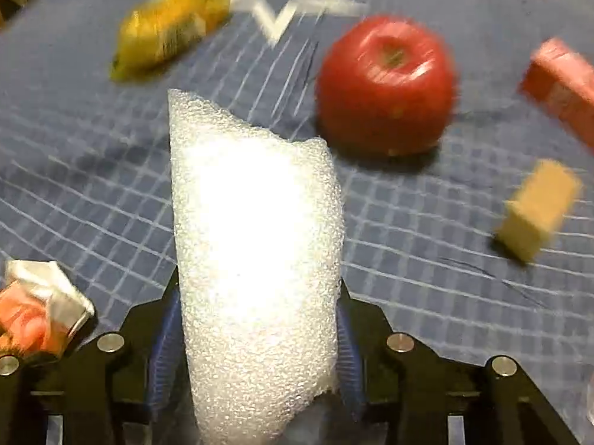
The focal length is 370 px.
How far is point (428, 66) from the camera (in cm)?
16.7
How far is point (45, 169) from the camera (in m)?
0.208
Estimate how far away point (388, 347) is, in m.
0.077
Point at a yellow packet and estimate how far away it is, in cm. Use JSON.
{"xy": [174, 21], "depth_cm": 25.1}
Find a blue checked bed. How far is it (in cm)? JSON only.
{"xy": [80, 163], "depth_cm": 20.9}
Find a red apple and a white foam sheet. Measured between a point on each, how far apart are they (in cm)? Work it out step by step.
Red apple: pixel (387, 86), depth ≈ 16.9 cm
White foam sheet: pixel (257, 251), depth ≈ 11.1 cm
Offset in the image plane ≈ 9.5 cm
Depth offset = 16.9 - 11.1 = 5.8 cm
Total distance = √(offset in the image plane² + depth offset²) = √(9.5² + 5.8²) = 11.1 cm
